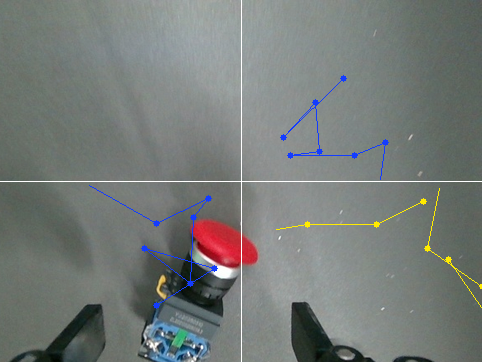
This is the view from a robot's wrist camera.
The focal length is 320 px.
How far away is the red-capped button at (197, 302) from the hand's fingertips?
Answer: 11 millimetres
